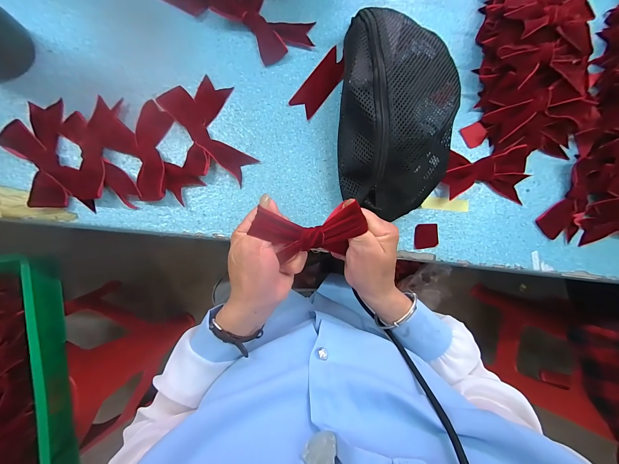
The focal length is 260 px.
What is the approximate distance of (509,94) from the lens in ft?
1.189

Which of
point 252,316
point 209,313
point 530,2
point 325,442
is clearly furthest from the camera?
point 530,2

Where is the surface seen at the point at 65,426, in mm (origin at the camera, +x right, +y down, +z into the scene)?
(-472, 376, 512)

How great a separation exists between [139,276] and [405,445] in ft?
3.283

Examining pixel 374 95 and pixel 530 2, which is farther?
pixel 530 2

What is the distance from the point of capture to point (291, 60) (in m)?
0.380

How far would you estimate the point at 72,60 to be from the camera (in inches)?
14.02

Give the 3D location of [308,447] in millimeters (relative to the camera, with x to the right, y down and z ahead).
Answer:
(0, 156, 191)

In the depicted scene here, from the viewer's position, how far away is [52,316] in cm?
51.1

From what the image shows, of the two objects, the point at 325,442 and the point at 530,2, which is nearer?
the point at 325,442

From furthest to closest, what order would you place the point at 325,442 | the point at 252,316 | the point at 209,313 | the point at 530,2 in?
the point at 530,2 → the point at 209,313 → the point at 252,316 → the point at 325,442

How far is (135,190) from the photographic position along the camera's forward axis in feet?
1.104

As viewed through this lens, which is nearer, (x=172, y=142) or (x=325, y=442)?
(x=325, y=442)

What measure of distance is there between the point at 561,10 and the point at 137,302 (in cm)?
122.0

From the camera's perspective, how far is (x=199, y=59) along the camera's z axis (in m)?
0.371

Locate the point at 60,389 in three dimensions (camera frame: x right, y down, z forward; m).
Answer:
(-0.484, 0.306, 0.515)

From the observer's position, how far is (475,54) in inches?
15.85

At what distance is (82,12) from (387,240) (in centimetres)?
51.0

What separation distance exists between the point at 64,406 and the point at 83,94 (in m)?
0.578

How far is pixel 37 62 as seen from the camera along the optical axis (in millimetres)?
354

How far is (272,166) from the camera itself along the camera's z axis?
36.6cm

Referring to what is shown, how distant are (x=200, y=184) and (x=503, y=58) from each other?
1.449ft

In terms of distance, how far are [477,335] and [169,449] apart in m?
1.288
